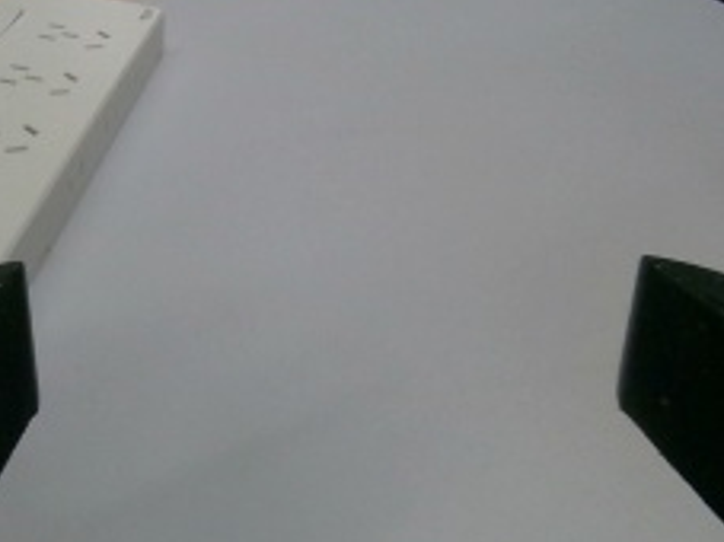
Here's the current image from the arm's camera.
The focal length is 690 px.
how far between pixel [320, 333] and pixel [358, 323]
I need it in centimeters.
Somewhere around 1.5 centimeters.
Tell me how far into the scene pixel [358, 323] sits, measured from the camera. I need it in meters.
Depth: 0.255 meters.
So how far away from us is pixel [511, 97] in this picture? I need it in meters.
Its depth is about 0.416 meters.
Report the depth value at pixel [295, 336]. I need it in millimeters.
Roughly 243 millimeters from the viewpoint.
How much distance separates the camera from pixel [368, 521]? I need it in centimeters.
Depth: 20.0 centimeters.
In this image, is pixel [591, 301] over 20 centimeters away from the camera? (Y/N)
Y
